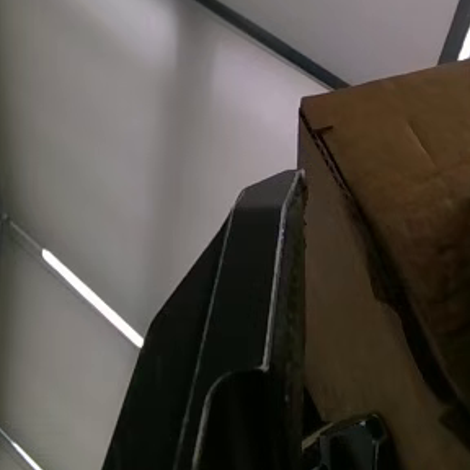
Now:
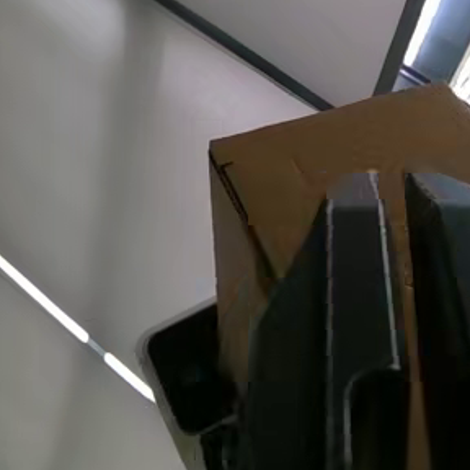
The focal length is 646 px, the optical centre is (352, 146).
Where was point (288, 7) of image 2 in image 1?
[338, 10]
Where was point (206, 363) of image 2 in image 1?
hidden
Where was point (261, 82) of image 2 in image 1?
[312, 86]
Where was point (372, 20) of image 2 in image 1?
[424, 21]
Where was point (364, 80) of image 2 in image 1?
hidden
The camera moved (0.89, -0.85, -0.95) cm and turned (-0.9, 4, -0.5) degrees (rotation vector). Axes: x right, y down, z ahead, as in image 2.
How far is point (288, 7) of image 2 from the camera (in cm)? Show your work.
Match in image 1: (338, 10)
Lens distortion: small
Corrected for the turn = (338, 10) rotated by (0.9, -4, 0.5) degrees = (294, -2)
Parallax in y = -2 − 7 = -9 px, too small to triangulate
Estimated depth ≈ 86.8 cm
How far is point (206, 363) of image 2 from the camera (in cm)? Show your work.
Match in image 1: hidden, so can't triangulate
Estimated depth ≈ 23.2 cm
